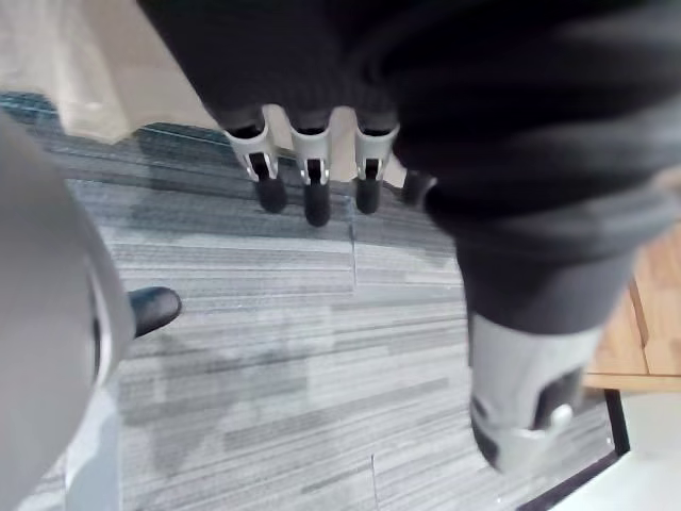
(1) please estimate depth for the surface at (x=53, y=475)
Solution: 0.417 m.
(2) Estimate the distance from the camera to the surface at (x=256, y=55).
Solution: 0.067 m.
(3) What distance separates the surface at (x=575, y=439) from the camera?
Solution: 1.018 m.
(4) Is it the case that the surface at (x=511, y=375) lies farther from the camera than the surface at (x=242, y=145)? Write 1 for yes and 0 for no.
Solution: 0
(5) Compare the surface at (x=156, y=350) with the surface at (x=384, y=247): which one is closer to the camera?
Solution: The surface at (x=156, y=350).
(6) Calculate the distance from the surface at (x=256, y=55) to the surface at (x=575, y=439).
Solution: 1.323 m.
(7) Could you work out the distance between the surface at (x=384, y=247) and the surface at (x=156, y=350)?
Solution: 0.506 m.
